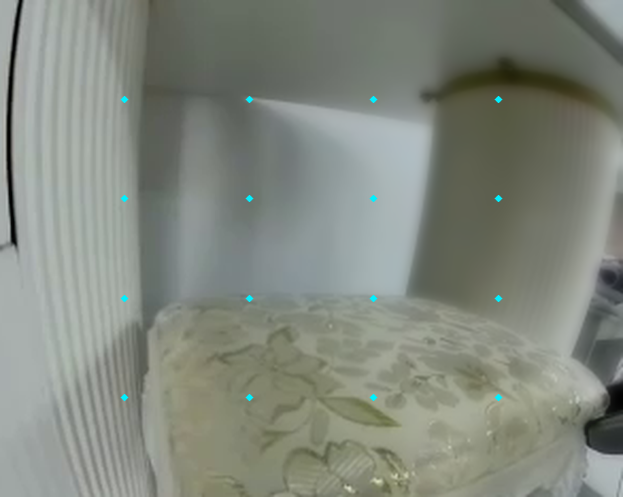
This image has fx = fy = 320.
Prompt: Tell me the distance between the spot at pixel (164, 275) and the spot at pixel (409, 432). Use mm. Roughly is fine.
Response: ~618 mm

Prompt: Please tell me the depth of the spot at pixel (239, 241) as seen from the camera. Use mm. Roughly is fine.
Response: ~685 mm

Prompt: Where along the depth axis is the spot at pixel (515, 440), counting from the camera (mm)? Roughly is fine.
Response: ~122 mm

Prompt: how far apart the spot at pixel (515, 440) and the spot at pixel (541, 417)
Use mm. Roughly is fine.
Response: ~25 mm

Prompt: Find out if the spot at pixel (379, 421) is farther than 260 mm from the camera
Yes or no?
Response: no

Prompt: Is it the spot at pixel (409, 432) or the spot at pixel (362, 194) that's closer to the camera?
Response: the spot at pixel (409, 432)

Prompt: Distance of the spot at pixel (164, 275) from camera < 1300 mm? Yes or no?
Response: yes

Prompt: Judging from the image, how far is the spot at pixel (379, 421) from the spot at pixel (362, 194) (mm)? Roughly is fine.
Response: ~715 mm

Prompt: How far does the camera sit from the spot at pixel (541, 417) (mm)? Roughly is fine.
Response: ~134 mm

